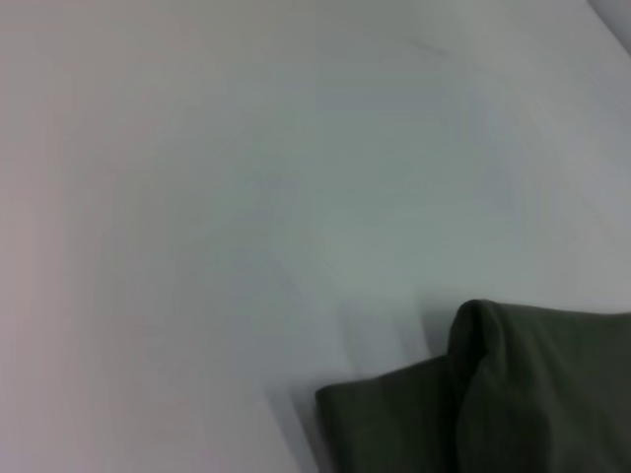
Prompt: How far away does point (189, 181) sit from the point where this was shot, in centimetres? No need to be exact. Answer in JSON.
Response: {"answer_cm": 25}

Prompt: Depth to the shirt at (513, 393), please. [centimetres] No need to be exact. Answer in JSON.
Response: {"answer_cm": 24}

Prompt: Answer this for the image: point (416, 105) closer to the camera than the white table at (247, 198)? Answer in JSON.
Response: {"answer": false}

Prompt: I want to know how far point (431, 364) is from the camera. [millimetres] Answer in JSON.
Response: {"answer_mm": 253}

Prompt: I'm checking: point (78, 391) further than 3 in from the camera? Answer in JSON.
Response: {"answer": true}

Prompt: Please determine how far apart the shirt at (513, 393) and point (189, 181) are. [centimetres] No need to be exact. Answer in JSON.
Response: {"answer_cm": 15}

